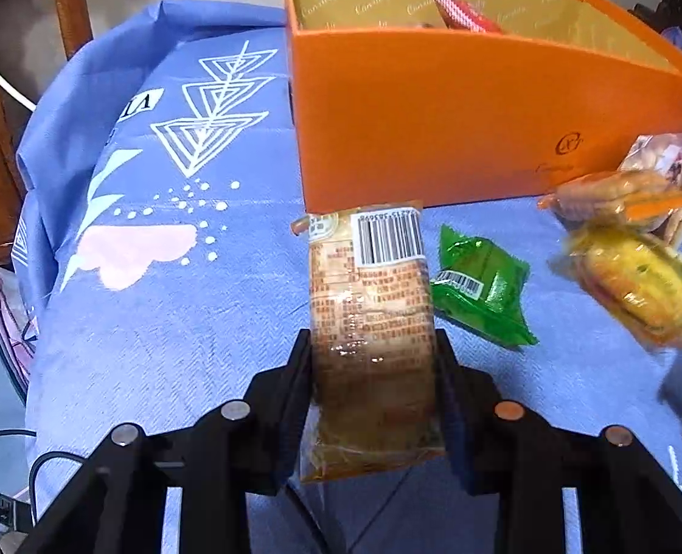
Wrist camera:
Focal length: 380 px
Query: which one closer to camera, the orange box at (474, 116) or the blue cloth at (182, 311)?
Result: orange box
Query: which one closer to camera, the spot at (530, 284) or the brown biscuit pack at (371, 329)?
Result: brown biscuit pack at (371, 329)
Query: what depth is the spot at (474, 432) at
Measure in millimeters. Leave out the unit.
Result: 75
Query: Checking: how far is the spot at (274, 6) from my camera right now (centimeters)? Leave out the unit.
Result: 38.9
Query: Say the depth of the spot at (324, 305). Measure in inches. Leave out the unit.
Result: 4.6
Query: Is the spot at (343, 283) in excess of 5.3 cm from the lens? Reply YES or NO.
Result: YES
